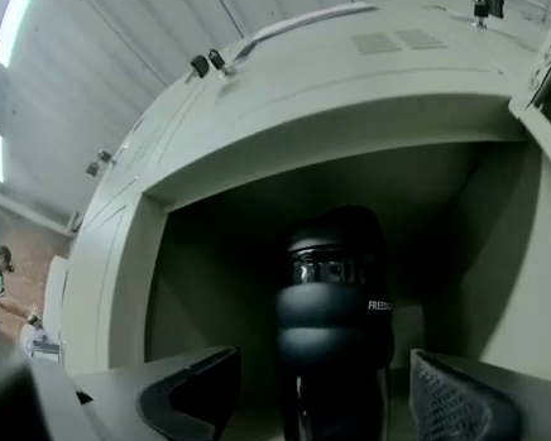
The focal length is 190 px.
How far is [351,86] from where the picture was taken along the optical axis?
0.296 ft

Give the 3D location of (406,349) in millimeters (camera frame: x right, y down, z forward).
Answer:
(273, 274, 287)

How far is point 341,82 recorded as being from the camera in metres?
0.096

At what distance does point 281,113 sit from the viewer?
0.103 meters

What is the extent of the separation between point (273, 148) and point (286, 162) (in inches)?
0.41

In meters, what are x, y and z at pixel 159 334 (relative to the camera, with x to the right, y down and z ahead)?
(-0.093, 0.082, 0.125)

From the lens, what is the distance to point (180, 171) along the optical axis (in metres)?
0.132

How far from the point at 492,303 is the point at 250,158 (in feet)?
0.720

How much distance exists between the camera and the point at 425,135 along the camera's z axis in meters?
0.076

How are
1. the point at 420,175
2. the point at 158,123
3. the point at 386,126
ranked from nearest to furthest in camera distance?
the point at 386,126
the point at 420,175
the point at 158,123

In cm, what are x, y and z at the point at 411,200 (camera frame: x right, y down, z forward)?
(14.4, -2.7, 17.5)

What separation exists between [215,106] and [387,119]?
14.4 centimetres

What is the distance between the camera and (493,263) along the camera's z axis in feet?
0.295

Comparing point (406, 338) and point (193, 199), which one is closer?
point (193, 199)

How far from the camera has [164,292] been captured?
0.143m

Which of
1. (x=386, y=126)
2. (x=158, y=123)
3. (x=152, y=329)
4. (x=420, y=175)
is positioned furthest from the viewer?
(x=158, y=123)

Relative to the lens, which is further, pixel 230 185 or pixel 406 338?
pixel 406 338

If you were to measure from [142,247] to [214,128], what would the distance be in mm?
101

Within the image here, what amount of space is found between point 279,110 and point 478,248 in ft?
0.658

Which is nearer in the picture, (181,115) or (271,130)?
(271,130)

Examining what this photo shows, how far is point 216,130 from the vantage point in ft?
0.431

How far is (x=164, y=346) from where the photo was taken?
12.3 cm

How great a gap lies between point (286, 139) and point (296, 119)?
12 millimetres
